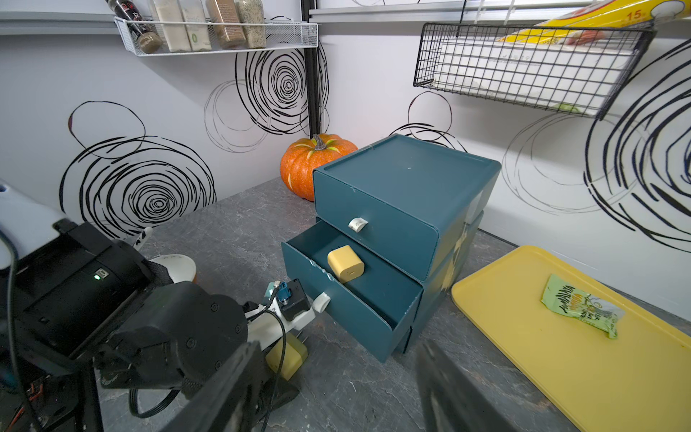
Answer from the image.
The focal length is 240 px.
Operator: What up/down adjustment of the end effector, in its own frame, centers it on the basket at 478,60?
A: 0.120 m down B: 0.120 m up
Robot: B
Operator: is it lined up with the yellow box at 346,264 within 0.05 m or not
A: No B: Yes
Robot: A
Operator: How far away from the fingertips is the drawer at 416,186?
A: 0.240 m B: 0.137 m
Robot: A
Operator: Whether the basket at 478,60 is to the gripper's right.
A: No B: Yes
Robot: B
Operator: In gripper-forward terms, how far away is the yellow box at 346,264 from the tips?
A: 0.372 m B: 0.664 m C: 0.117 m D: 0.208 m
Robot: D
Operator: Does the TCP fall short of the basket at 478,60 after 0.5 m along its heading?
A: Yes B: No
Robot: B
